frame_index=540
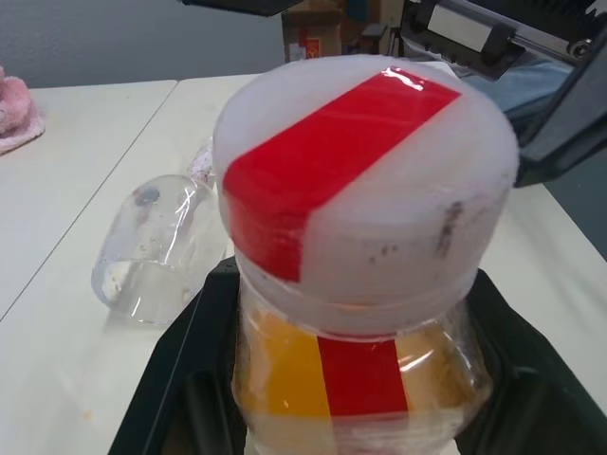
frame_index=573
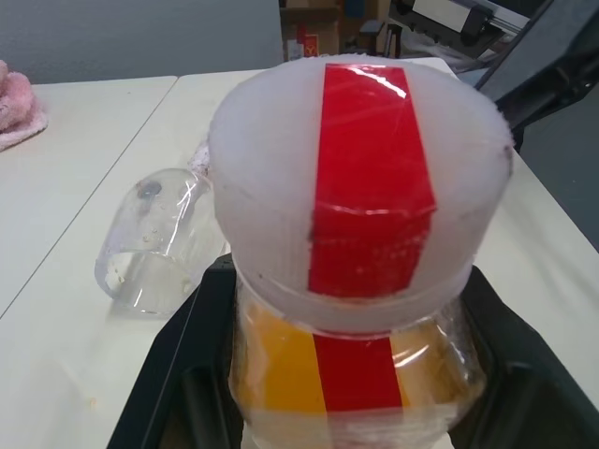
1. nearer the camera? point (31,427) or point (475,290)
point (475,290)
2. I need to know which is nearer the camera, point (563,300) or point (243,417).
point (243,417)
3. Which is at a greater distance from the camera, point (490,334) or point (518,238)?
point (518,238)
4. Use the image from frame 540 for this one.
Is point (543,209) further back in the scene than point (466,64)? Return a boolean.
true
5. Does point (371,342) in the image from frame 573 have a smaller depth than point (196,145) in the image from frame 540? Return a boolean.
true
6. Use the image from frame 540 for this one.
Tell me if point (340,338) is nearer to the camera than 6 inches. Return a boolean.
true
